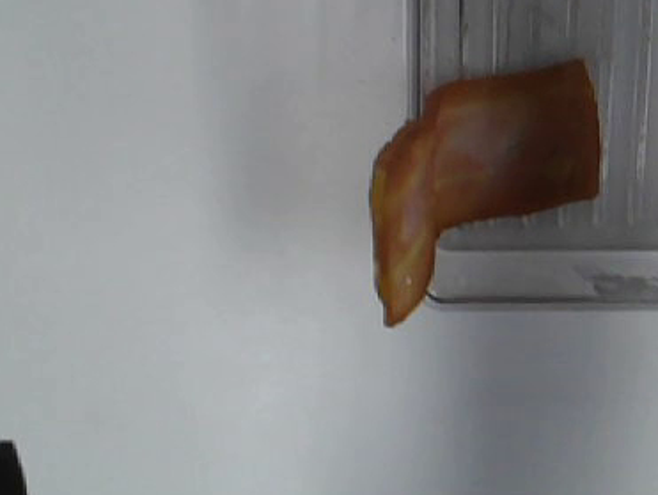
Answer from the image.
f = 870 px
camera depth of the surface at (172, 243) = 28.2 centimetres
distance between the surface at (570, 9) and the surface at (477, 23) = 2.8 centimetres
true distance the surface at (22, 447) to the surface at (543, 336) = 17.5 centimetres
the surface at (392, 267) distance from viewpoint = 20.0 centimetres
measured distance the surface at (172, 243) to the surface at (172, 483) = 8.0 centimetres
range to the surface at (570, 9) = 26.4 centimetres
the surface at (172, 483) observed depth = 29.4 centimetres
